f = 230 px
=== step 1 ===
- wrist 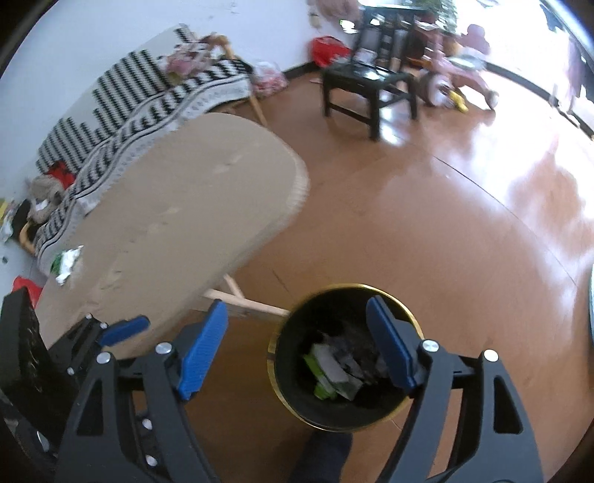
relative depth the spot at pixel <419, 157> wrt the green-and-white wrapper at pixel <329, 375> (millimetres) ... 379
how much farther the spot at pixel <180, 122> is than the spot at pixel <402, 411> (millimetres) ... 426
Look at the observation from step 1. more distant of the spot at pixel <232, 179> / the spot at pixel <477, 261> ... spot at pixel <477, 261>
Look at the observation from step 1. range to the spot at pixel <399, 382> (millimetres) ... 66
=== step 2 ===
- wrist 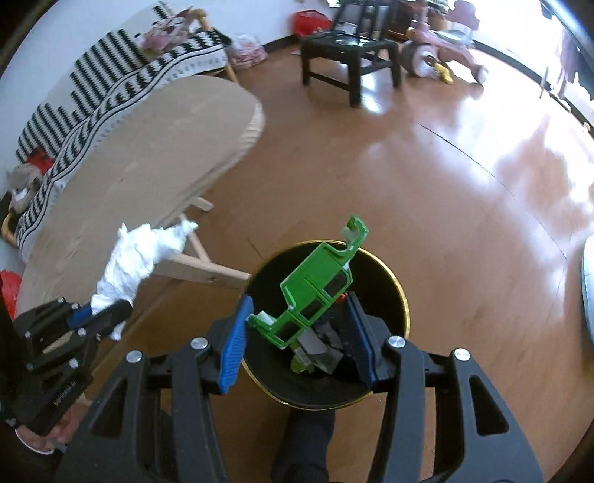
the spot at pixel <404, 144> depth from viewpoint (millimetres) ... 713
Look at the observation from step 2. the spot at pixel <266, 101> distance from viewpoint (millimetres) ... 1035
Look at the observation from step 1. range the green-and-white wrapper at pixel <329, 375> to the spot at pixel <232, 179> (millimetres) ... 435
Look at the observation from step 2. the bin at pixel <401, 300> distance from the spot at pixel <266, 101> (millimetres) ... 1166
